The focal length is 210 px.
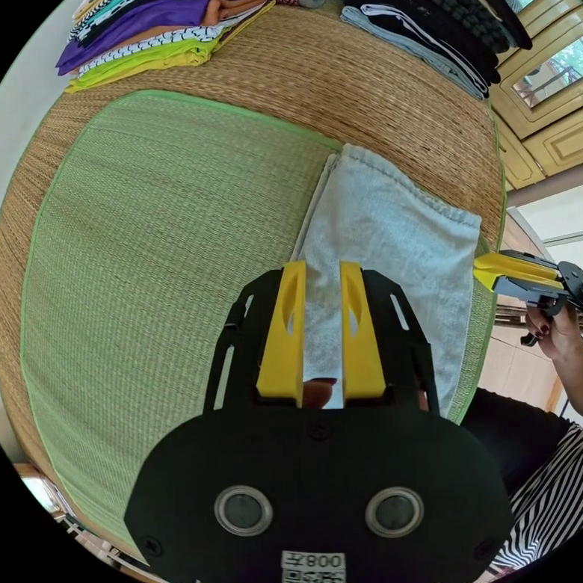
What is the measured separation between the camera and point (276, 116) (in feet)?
0.864

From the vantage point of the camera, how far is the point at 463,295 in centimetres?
27.1

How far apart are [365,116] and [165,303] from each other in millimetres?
437

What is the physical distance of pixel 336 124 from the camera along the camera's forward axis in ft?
0.885

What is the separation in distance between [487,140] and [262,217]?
0.612 m

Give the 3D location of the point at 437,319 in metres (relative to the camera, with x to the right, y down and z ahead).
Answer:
(0.221, 0.047, 0.270)

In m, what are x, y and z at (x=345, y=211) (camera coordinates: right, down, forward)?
(0.072, -0.108, 0.262)

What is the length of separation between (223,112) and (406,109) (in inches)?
13.89

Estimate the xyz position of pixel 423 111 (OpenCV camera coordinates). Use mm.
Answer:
(269, -381, 279)

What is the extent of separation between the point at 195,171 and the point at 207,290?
17.0 centimetres

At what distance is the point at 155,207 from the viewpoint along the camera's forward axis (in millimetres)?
251

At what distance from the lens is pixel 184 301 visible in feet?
0.840

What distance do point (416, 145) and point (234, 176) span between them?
0.327 meters

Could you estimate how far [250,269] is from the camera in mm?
261

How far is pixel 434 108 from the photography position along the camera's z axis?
0.922 feet

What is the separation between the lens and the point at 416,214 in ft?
0.851

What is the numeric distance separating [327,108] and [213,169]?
0.220 metres

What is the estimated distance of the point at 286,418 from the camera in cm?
5.4
